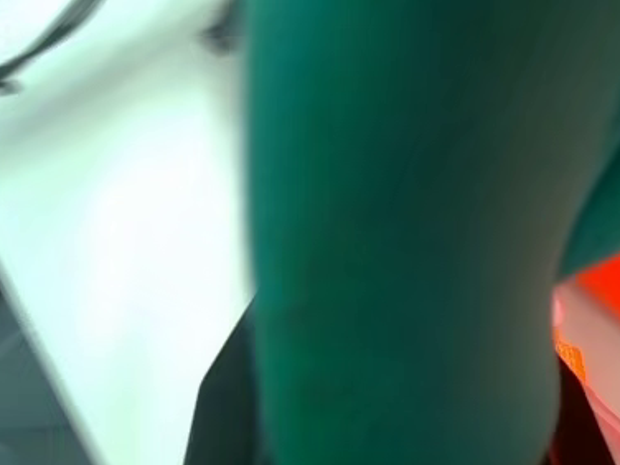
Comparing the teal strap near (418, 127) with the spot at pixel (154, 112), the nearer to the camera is the teal strap near (418, 127).
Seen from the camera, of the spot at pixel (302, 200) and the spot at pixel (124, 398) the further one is the spot at pixel (124, 398).
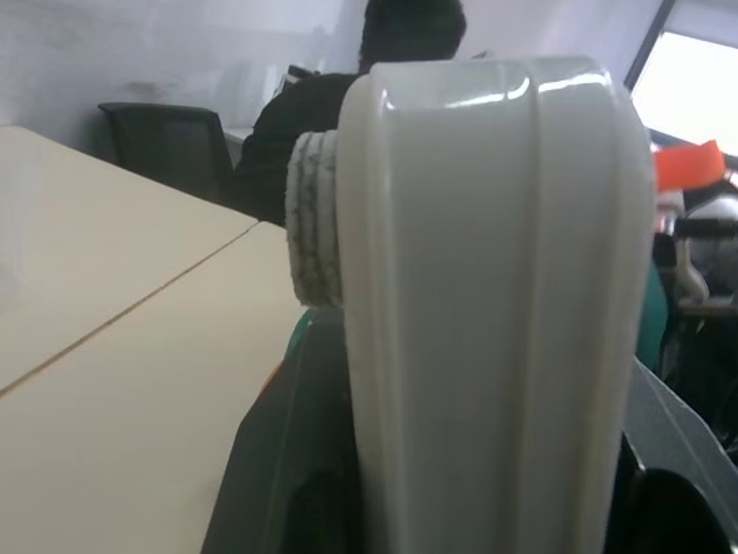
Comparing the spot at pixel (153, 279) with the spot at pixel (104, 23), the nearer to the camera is the spot at pixel (153, 279).
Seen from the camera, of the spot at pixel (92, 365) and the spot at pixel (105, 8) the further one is the spot at pixel (105, 8).
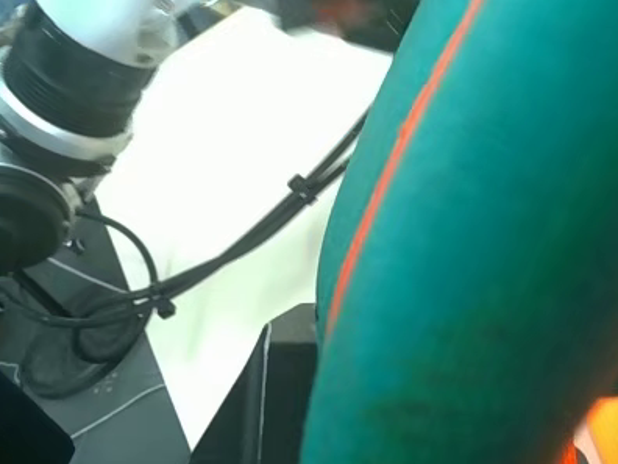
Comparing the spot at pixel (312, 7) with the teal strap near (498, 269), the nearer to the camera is the teal strap near (498, 269).
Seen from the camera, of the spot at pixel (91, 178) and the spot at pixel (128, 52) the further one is the spot at pixel (91, 178).
